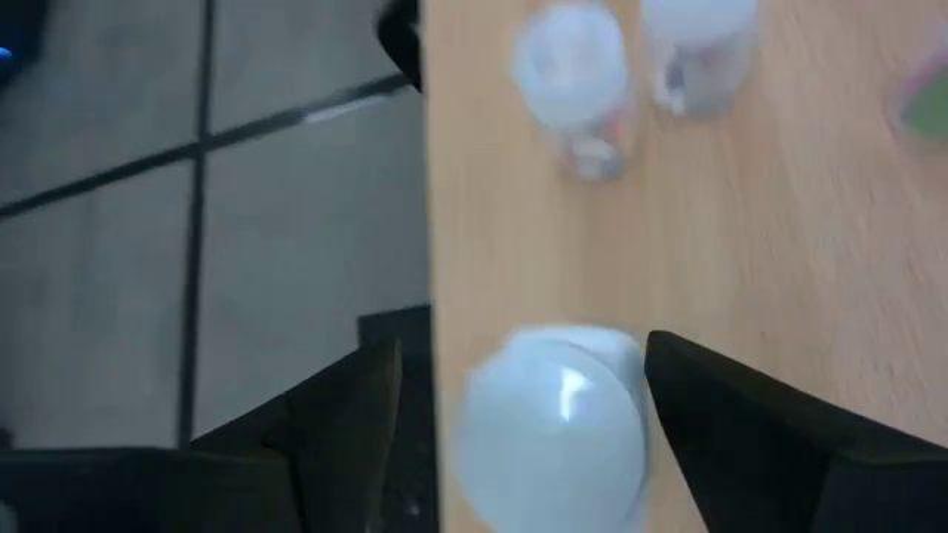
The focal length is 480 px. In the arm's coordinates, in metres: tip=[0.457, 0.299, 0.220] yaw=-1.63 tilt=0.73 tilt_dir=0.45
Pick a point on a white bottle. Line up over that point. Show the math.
White bottle: pixel (556, 427)
Where the gripper would land: (522, 355)
Error right in the picture ~ 0.011 m
Error up in the picture ~ -0.014 m
Picture right, in the arm's axes = (cos(yaw), sin(yaw)) = (cos(-1.63), sin(-1.63)) = (-0.059, -0.998)
Picture up, in the arm's axes = (-sin(yaw), cos(yaw)) = (0.998, -0.059)
Move = error right * picture right + error up * picture up = 0.011 * (-0.059, -0.998) + (-0.014) * (0.998, -0.059) = (-0.015, -0.010) m
Goal = tip + move = (0.457, 0.299) + (-0.015, -0.010) = (0.442, 0.289) m
Length of the move = sqrt((-0.015)**2 + (-0.010)**2) = 0.018 m
Lined up before the move (within 0.02 m)? 0.018 < 0.02, so yes
